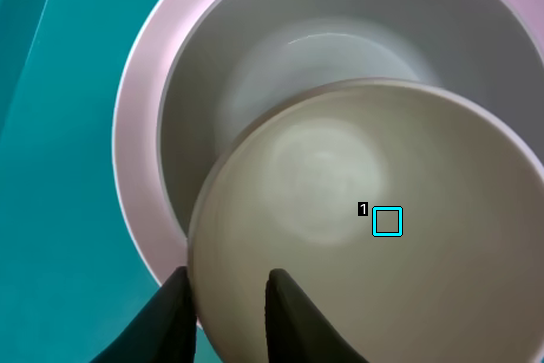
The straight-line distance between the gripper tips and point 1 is 76 mm.
